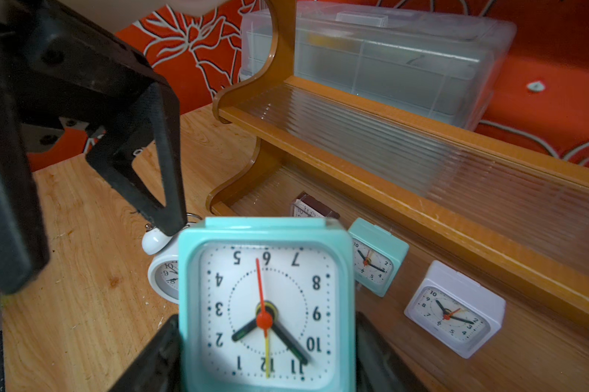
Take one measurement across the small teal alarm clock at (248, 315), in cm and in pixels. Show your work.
Real span ≈ 5.3 cm
Edges: (179, 315), (354, 315)
Apparent span = 354 − 179 = 175 px
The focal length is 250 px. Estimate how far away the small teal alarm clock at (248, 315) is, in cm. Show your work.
Distance from the camera = focal length × real span ÷ apparent span = 250 × 5.3 ÷ 175 = 7.6 cm
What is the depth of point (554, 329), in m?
0.273
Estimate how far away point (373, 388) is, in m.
0.073
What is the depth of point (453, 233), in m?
0.175
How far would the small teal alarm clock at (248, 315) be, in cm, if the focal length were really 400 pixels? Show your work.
Distance from the camera = focal length × real span ÷ apparent span = 400 × 5.3 ÷ 175 = 12.1 cm
